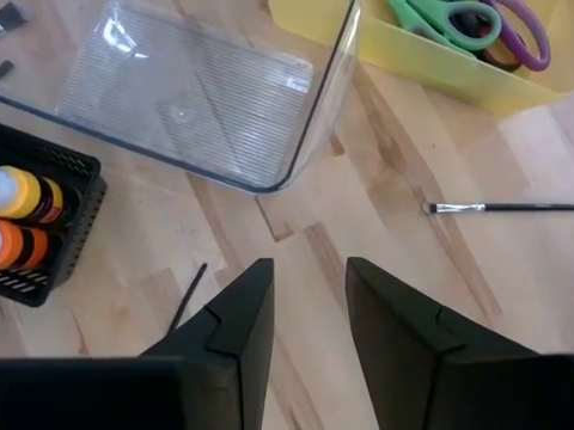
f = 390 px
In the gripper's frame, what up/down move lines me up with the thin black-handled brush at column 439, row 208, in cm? Go 6 centimeters down.
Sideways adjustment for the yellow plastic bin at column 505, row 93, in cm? Around 16 centimeters to the right.
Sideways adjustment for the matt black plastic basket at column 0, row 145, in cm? Around 24 centimeters to the left.
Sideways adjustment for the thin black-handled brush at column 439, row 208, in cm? Around 12 centimeters to the right.
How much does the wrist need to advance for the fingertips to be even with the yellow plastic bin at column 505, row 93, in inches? Something like 9 inches.
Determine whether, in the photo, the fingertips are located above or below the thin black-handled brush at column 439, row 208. The fingertips appear below the thin black-handled brush at column 439, row 208 in the photo.
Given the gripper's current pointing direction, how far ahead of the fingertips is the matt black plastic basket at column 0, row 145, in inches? Approximately 8 inches.
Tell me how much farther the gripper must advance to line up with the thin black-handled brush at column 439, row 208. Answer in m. 0.21 meters or so.
